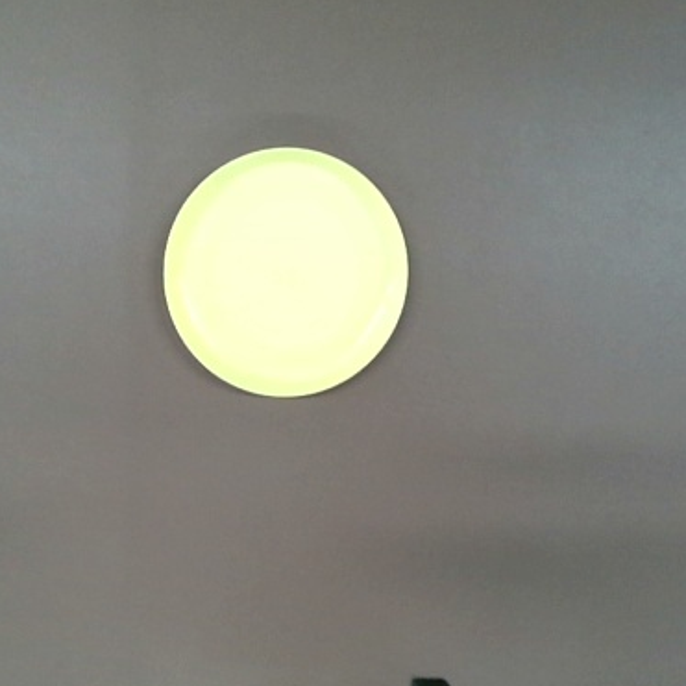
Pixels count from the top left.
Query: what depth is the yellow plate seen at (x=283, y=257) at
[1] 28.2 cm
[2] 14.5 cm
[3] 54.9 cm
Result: 3
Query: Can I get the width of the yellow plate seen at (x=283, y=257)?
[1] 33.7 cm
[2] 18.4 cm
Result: 2
